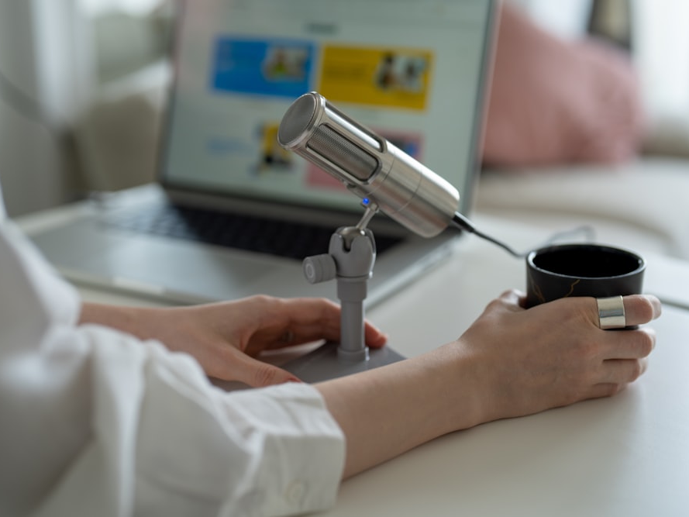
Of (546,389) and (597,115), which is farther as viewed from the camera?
(597,115)

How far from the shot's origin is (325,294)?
2.46ft

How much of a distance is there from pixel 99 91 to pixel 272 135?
3.16 ft

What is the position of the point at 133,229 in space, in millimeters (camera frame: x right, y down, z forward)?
(-268, -37, 973)

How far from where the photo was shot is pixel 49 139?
5.48 feet

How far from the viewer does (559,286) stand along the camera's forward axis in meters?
0.57

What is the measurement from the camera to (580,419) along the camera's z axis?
1.78 feet

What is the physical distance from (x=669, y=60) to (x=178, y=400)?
2.85m

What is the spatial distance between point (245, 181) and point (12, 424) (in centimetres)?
71

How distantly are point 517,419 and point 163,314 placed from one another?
290 millimetres

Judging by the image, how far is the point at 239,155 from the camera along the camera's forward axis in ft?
3.48

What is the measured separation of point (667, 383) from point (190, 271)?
1.61 feet

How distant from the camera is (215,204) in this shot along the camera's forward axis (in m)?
1.07

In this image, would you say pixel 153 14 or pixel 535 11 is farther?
pixel 535 11

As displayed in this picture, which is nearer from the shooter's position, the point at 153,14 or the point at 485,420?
the point at 485,420

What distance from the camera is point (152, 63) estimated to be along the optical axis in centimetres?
204

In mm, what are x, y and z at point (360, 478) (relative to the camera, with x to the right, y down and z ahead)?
(10, 140, 485)

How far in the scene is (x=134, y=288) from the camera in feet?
2.59

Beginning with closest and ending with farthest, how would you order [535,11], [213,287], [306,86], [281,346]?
1. [281,346]
2. [213,287]
3. [306,86]
4. [535,11]

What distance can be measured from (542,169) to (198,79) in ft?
3.59

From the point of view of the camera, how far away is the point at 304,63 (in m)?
1.02

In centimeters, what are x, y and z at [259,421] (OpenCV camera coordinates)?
(-5, 10, 45)

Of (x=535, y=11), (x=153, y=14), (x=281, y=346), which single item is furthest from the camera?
(x=535, y=11)
